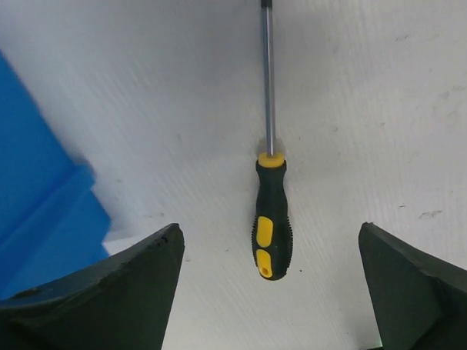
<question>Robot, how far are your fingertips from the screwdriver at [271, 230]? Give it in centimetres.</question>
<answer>Approximately 9 centimeters.</answer>
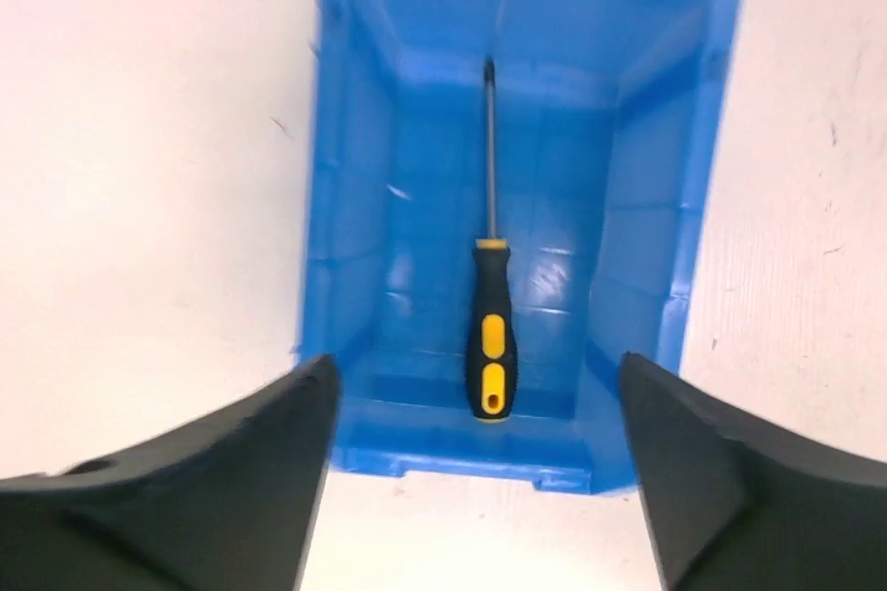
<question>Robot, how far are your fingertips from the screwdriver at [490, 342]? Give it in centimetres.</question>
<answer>Approximately 15 centimeters.</answer>
